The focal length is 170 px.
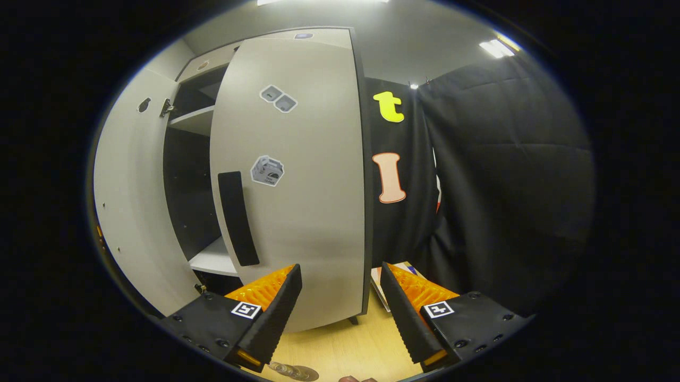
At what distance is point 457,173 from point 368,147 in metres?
0.77

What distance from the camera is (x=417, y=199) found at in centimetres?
95.2

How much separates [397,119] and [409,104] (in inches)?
7.90

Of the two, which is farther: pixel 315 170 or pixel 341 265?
pixel 341 265

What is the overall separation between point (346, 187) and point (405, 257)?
0.97m

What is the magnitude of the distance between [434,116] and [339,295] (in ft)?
3.64

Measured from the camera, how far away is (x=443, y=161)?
844 mm

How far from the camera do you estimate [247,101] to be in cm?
17.6

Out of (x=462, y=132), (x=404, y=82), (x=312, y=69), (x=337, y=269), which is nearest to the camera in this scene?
(x=312, y=69)

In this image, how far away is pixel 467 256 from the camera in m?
0.68

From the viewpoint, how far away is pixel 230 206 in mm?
167

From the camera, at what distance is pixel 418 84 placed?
0.88 metres

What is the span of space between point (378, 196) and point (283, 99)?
76.9 centimetres

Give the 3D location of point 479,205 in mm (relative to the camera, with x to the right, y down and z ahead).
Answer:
(686, 55, 634)

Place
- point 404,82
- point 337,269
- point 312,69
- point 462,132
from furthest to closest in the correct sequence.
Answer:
point 404,82 > point 462,132 > point 337,269 > point 312,69

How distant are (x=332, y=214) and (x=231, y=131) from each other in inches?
7.93

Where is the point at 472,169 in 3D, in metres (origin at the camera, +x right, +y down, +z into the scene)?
(0.658, -0.148, 0.662)

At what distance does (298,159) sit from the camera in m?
0.22

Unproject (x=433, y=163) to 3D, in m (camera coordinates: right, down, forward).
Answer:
(0.572, -0.223, 0.925)

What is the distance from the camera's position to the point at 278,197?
0.22 metres

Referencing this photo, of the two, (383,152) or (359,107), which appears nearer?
(359,107)

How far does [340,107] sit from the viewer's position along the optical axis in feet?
0.74

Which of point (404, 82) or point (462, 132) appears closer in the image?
point (462, 132)
